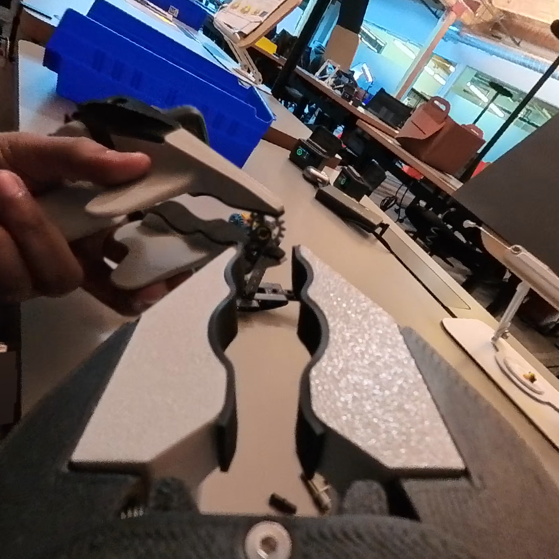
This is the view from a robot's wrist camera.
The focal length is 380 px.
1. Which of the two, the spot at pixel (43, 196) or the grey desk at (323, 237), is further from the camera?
the grey desk at (323, 237)
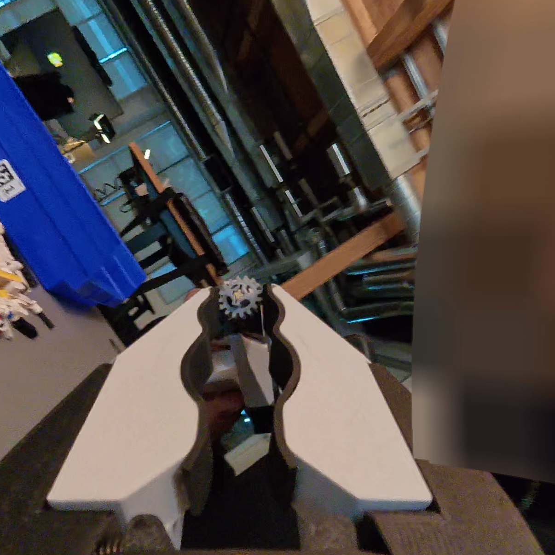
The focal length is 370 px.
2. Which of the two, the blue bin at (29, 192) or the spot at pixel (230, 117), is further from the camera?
the spot at pixel (230, 117)
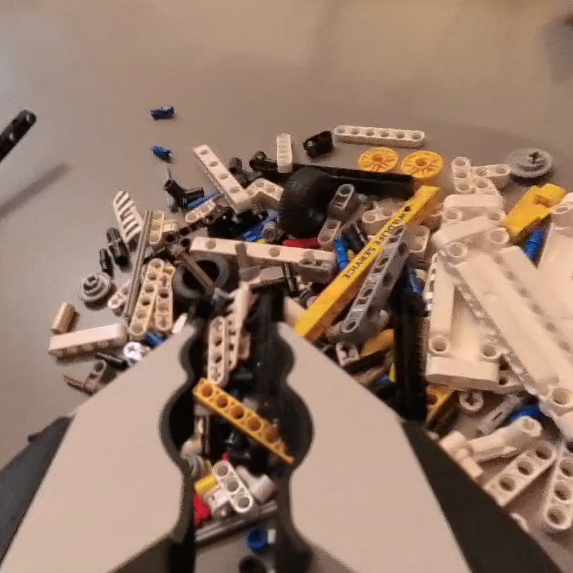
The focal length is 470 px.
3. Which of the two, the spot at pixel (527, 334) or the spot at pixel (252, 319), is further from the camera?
the spot at pixel (252, 319)
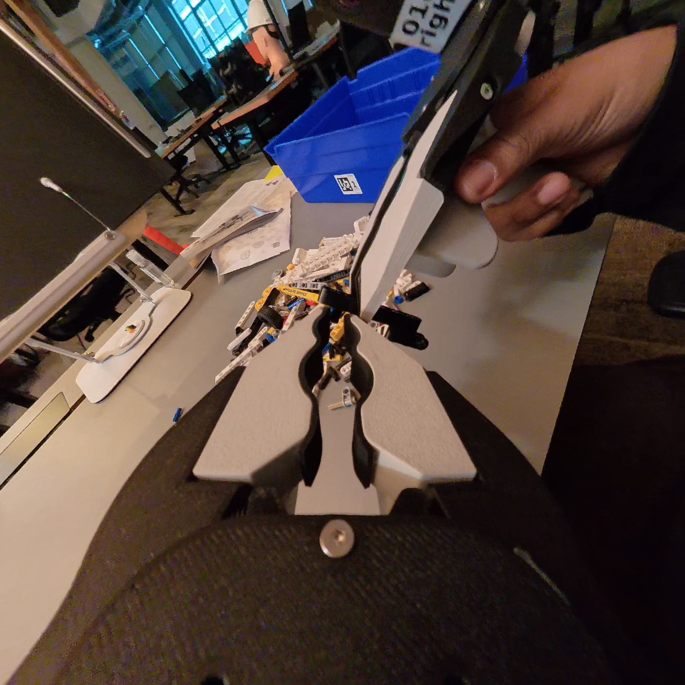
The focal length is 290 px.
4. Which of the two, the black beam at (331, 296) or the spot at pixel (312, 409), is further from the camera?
the black beam at (331, 296)
